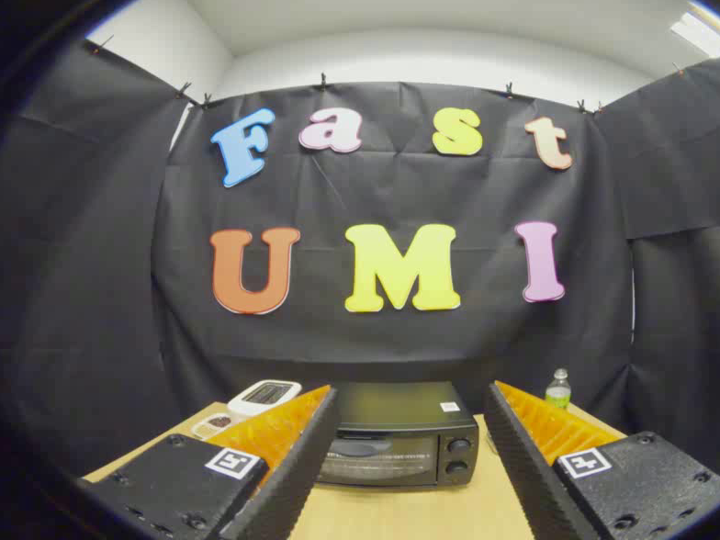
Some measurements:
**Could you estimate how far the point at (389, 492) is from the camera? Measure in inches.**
The point at (389, 492) sits about 15.2 inches away.

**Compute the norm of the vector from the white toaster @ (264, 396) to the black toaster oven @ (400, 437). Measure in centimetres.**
They're about 36.3 centimetres apart.

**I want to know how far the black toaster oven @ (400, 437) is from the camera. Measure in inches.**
That's 14.7 inches.

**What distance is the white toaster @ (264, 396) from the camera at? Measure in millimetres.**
Its depth is about 605 millimetres.

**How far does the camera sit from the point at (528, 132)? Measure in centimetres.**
I'd say 97.9 centimetres.

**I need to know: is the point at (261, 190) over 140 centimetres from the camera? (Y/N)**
N

